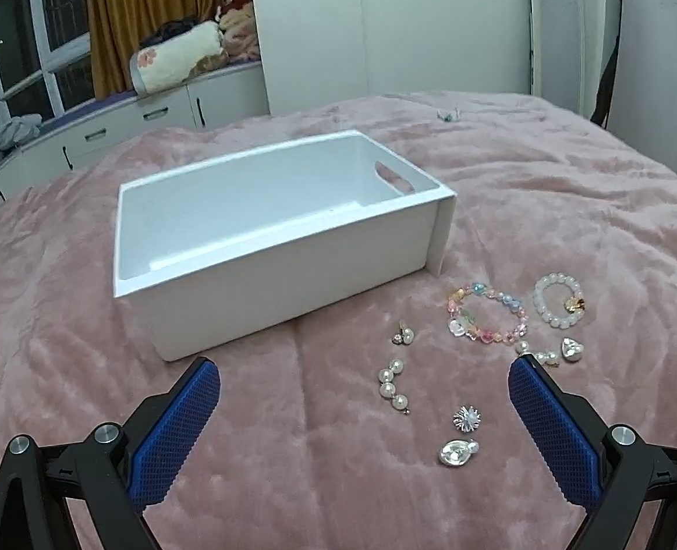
**Question:** In this picture, how far from the camera is the heart crystal at <571, 347>, in m? Answer in a sentence.
**Answer:** The heart crystal at <571, 347> sits about 0.265m away.

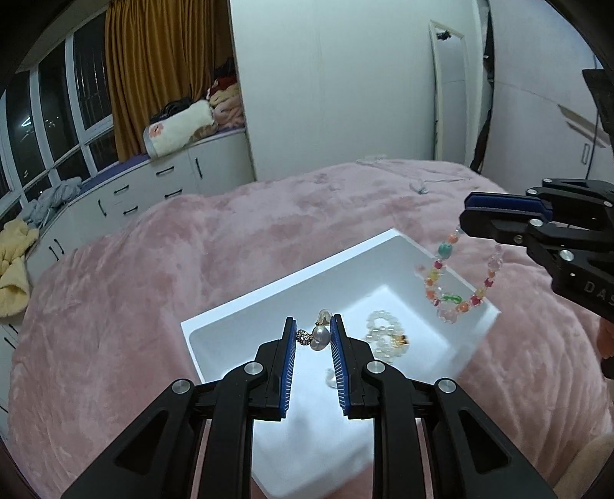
**Question:** In this picture, how far from the camera is the pink fleece bedspread at <269, 230>, in m? Answer in a sentence.
**Answer:** The pink fleece bedspread at <269, 230> sits about 0.449m away.

